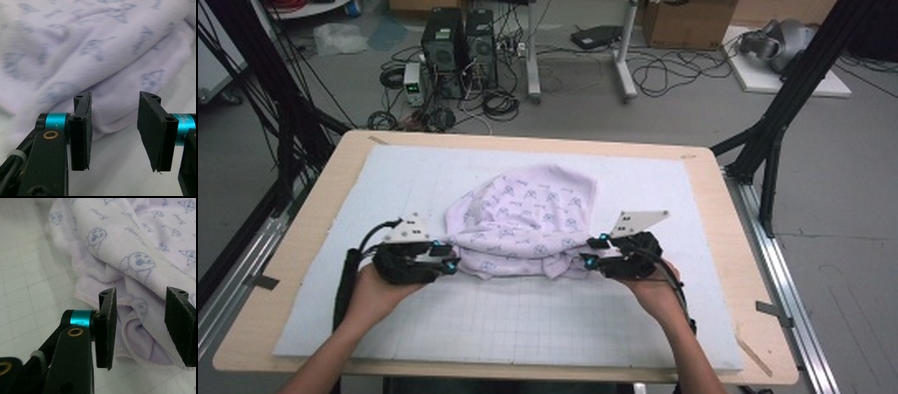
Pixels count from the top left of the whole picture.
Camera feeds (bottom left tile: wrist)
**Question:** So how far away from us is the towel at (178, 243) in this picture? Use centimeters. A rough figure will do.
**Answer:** 23cm

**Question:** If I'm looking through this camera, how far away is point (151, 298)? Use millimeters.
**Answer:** 139mm

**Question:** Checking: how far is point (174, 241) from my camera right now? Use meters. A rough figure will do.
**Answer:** 0.23m

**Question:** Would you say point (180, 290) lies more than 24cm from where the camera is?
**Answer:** No

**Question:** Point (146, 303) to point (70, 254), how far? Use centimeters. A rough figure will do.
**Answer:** 12cm

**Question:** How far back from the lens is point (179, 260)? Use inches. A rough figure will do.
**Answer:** 8in

